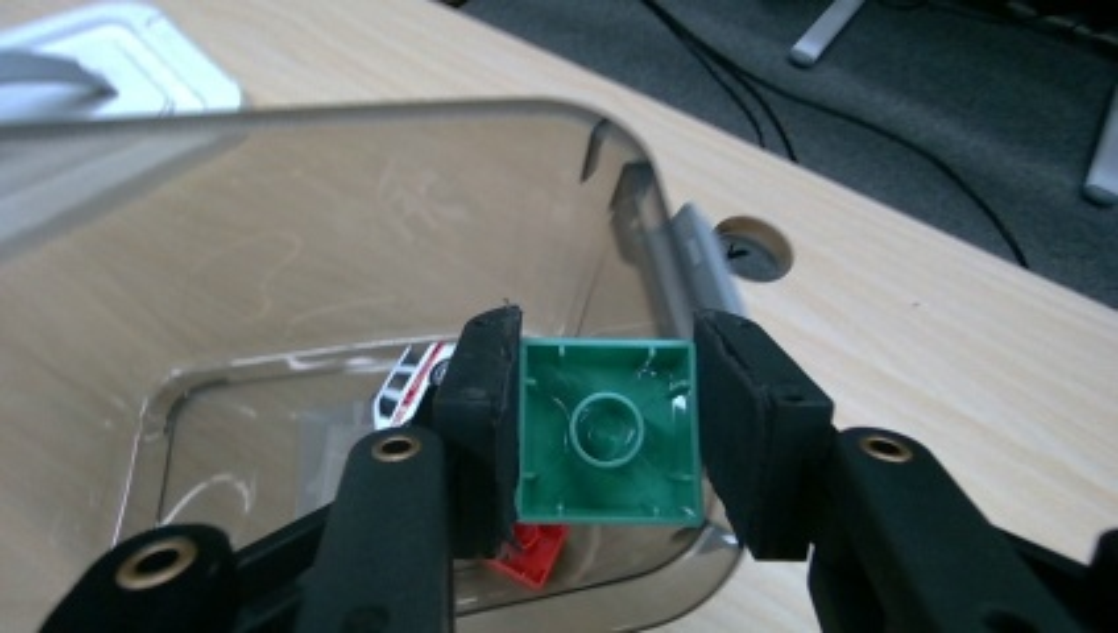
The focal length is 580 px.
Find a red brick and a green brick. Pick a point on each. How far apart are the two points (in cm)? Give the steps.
Red brick: at (528, 552), depth ≈ 21.7 cm
Green brick: at (607, 433), depth ≈ 10.1 cm
Difference in the image plane ≈ 7.2 cm
Depth difference = 21.7 - 10.1 = 11.6 cm
Straight-line distance = sqrt(difference in the image plane^2 + depth difference^2) = sqrt(7.2^2 + 11.6^2) = 13.7 cm
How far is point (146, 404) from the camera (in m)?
0.262
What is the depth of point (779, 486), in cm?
7.4
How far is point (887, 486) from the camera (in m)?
0.062
